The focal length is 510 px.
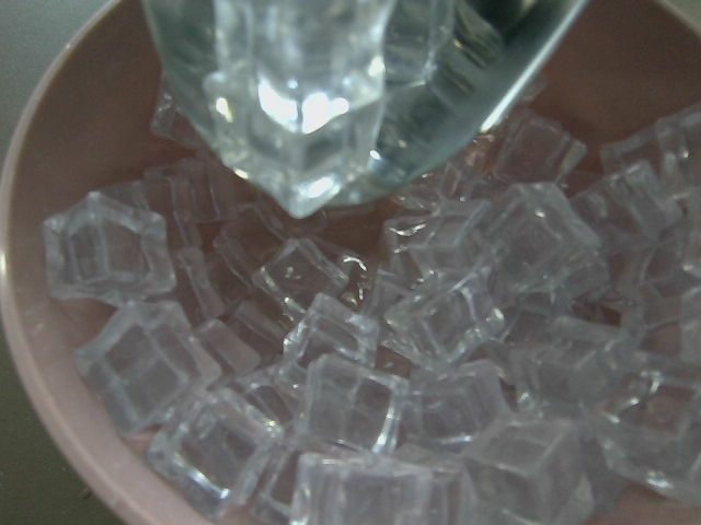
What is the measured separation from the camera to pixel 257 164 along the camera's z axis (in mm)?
156

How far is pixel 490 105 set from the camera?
6.51 inches

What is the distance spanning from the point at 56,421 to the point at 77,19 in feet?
0.799

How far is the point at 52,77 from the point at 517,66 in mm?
140

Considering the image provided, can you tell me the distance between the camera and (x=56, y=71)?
0.476ft

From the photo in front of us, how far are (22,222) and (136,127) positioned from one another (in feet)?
0.186

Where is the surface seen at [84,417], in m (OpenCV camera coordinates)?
(-0.061, 0.035, 0.116)

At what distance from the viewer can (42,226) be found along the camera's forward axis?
0.456ft

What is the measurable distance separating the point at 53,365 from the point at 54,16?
233 millimetres

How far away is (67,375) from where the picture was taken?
0.121 metres

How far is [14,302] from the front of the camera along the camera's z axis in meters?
0.123

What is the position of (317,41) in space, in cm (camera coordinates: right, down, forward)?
(-0.9, -6.2, 14.1)

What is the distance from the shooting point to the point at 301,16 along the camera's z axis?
137 millimetres

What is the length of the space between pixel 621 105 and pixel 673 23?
3.1 centimetres

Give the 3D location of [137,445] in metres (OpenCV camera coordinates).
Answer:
(-0.051, 0.043, 0.122)

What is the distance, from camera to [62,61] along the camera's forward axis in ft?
0.479

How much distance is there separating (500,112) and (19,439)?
20.9 cm

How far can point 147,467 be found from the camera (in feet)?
0.389
